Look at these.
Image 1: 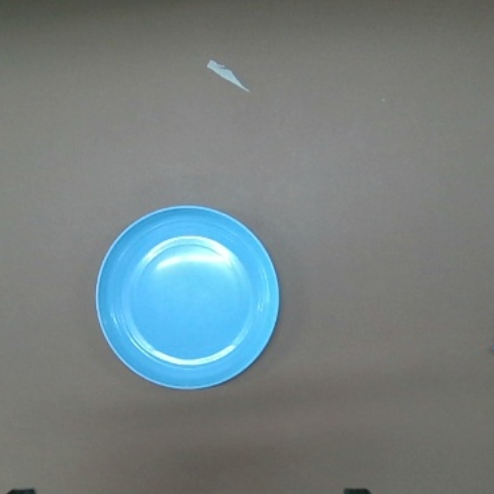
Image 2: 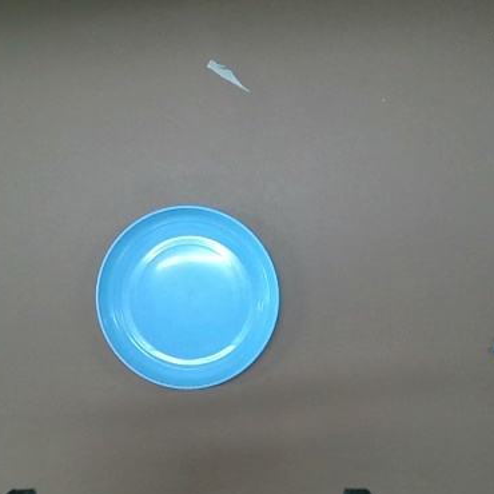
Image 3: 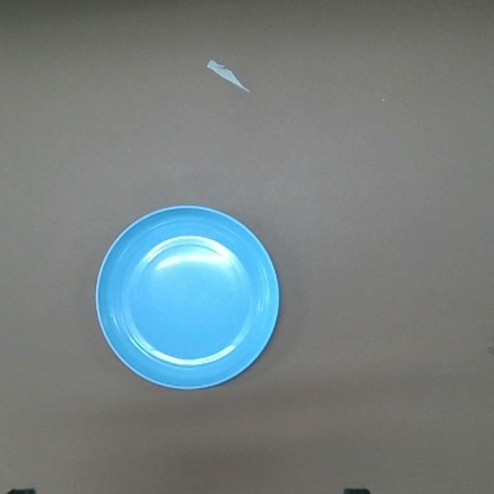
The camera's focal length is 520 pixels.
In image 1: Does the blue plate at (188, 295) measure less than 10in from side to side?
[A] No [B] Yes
B
